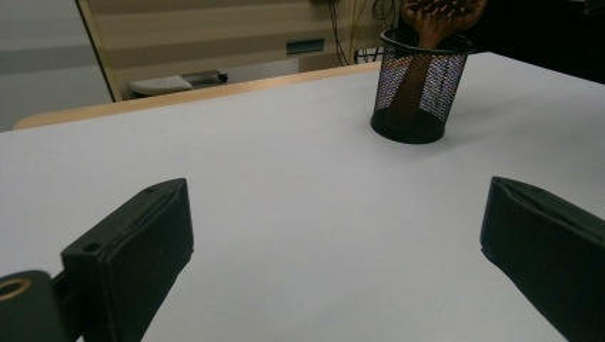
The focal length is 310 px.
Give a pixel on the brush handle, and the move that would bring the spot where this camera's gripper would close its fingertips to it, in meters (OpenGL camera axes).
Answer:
(414, 70), offset (0.095, 0.102, -0.175)

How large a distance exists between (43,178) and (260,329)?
0.243 metres

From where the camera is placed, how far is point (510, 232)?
77mm

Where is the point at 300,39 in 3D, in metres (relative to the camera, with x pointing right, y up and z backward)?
(-0.013, 0.654, -1.528)

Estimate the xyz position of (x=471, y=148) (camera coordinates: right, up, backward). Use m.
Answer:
(0.175, 0.023, -0.321)

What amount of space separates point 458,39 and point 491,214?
29.0 cm

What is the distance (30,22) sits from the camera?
1010 mm

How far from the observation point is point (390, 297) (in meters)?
0.183

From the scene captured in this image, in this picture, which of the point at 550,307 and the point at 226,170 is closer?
the point at 550,307

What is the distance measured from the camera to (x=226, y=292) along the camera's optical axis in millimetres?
184

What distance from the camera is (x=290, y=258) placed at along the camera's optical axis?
20.5 cm

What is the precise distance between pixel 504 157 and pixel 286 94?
0.273 metres

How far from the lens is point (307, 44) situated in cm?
156.5

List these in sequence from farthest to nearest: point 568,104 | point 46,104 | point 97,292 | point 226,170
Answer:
point 46,104, point 568,104, point 226,170, point 97,292

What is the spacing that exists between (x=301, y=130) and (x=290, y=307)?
0.212 m

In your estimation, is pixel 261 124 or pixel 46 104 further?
pixel 46 104

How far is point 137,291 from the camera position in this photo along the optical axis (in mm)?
65

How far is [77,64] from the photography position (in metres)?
1.129
